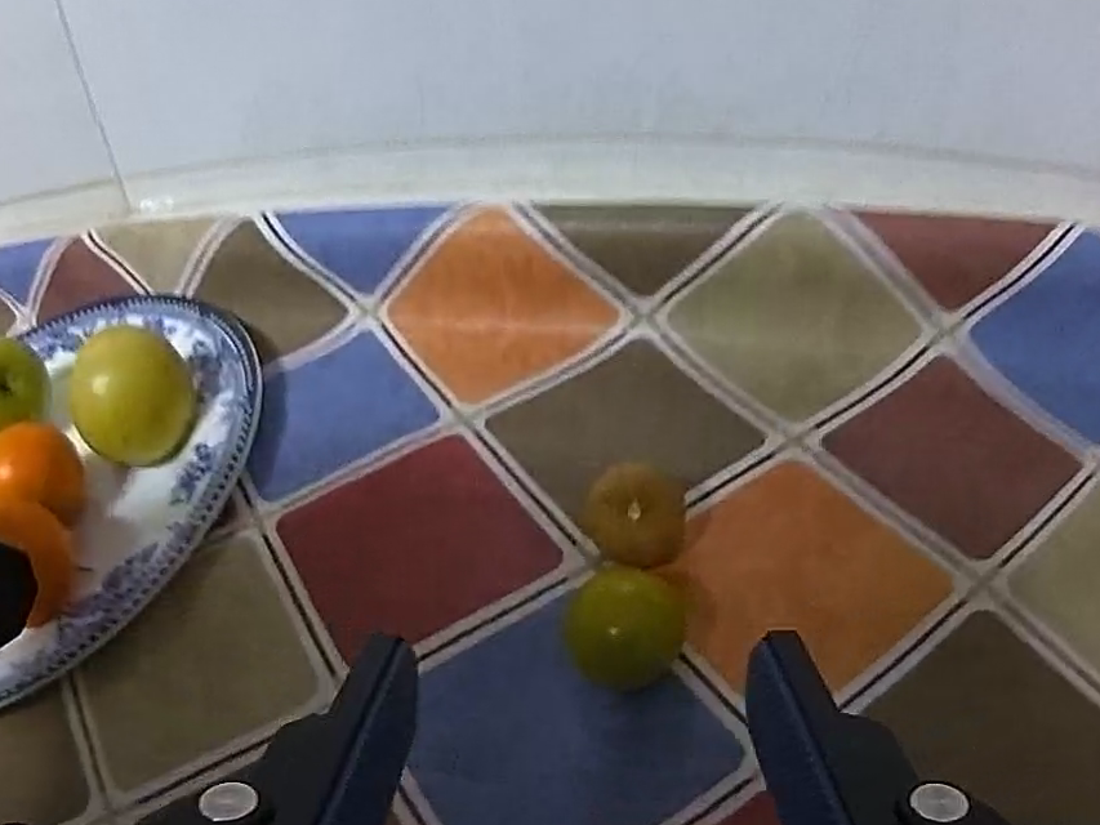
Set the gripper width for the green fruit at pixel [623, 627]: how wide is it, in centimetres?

I'd put it at 3 cm.

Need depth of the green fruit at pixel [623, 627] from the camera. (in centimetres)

Roughly 18 cm from the viewpoint.

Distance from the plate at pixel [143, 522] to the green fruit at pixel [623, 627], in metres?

Straight line: 0.17 m.

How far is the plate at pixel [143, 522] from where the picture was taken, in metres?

0.24 m, roughly.

